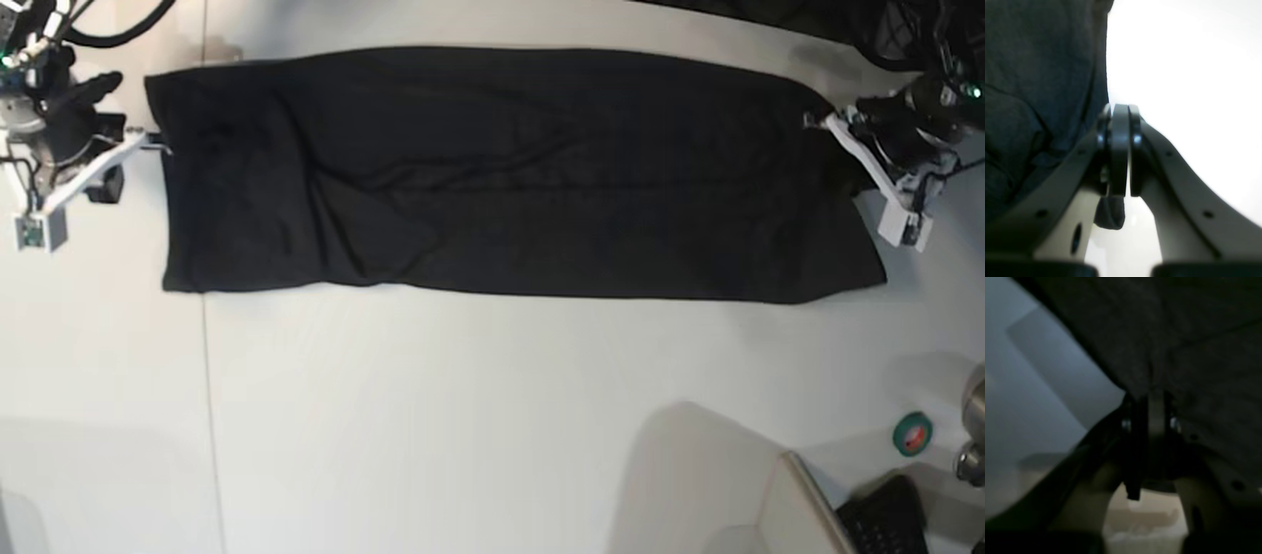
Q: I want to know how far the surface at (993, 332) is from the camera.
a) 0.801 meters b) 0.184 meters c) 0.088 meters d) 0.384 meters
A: b)
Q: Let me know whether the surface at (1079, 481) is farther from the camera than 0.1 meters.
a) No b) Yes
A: a)
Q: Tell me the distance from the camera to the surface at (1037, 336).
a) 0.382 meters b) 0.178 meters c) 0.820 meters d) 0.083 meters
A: b)
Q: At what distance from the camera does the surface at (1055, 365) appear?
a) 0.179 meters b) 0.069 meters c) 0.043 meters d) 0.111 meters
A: a)
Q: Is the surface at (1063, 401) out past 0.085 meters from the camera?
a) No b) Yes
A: b)
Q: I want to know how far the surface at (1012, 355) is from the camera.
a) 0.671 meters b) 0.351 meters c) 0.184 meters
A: c)
